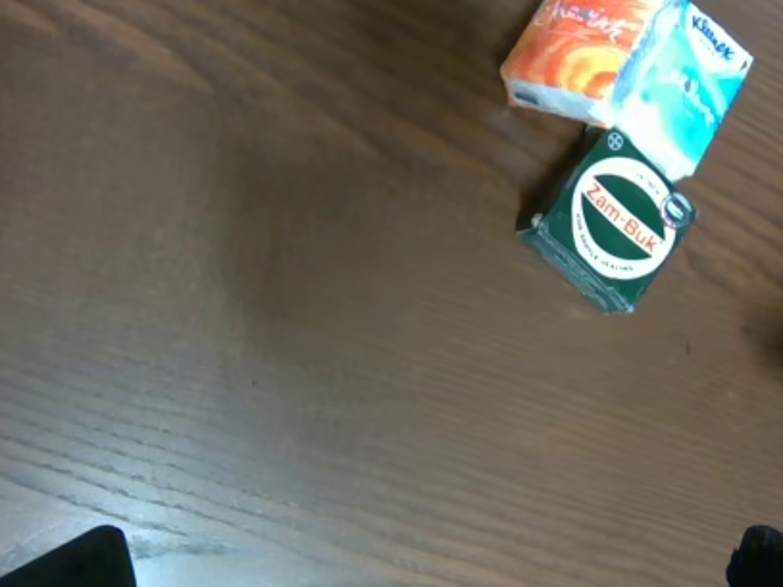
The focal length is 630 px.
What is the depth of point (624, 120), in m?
0.281
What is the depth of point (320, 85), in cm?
27.3
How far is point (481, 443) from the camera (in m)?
0.295
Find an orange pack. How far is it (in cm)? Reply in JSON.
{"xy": [572, 51], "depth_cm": 26.3}
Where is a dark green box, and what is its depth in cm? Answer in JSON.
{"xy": [606, 233], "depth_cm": 28.5}
